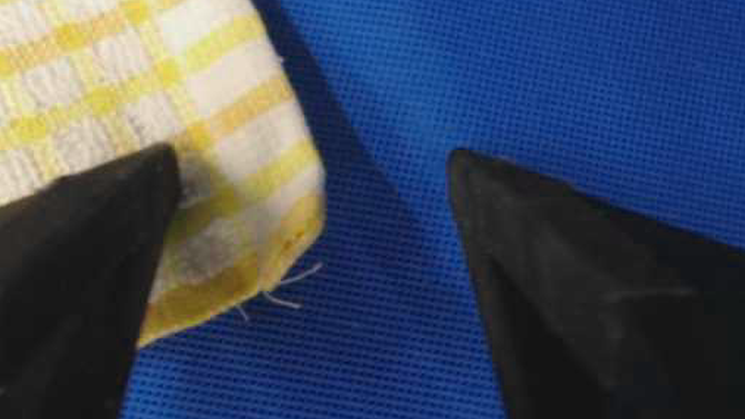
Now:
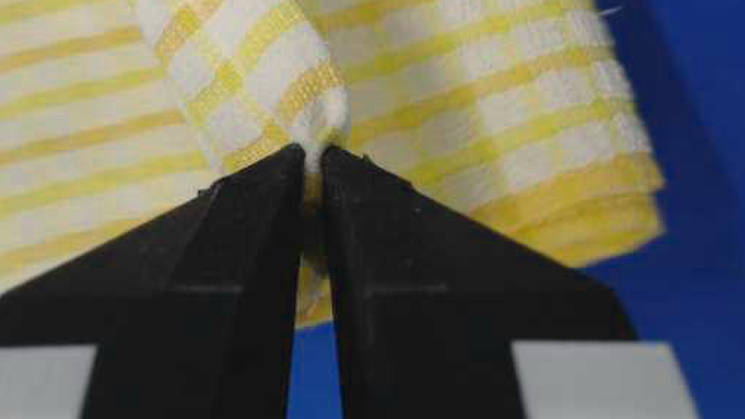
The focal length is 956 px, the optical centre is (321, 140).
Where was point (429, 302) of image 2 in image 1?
on the gripper
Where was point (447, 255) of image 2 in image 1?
on the gripper
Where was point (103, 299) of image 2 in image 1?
on the gripper
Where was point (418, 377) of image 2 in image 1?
on the gripper
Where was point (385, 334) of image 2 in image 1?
on the gripper
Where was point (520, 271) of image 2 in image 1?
on the gripper
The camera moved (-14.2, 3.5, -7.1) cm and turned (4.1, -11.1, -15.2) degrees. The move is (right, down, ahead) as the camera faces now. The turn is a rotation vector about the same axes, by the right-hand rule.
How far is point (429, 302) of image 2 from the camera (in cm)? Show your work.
Same point in image 1: it moves with the camera, so can't triangulate
Depth ≈ 8.5 cm
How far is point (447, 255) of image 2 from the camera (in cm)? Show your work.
Same point in image 1: it moves with the camera, so can't triangulate
Depth ≈ 9.8 cm
